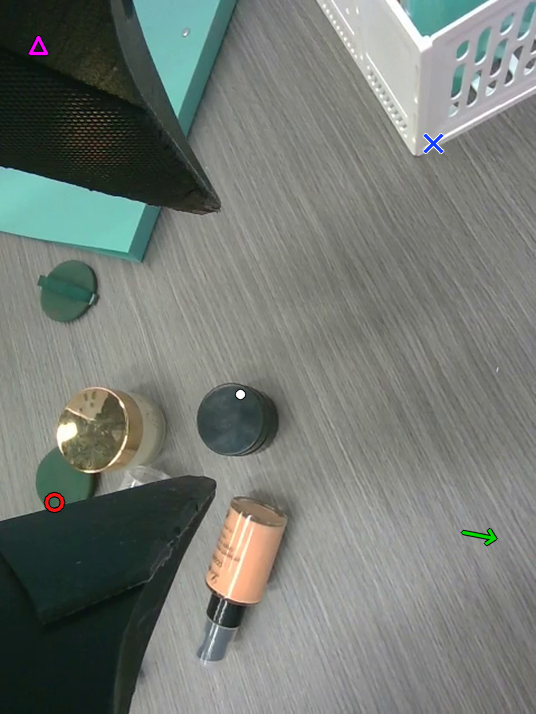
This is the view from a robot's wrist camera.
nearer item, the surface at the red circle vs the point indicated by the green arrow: point indicated by the green arrow
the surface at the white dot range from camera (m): 0.272
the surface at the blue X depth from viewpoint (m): 0.296
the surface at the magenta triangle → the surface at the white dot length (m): 0.218
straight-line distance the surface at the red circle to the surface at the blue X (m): 0.374
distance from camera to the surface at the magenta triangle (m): 0.067
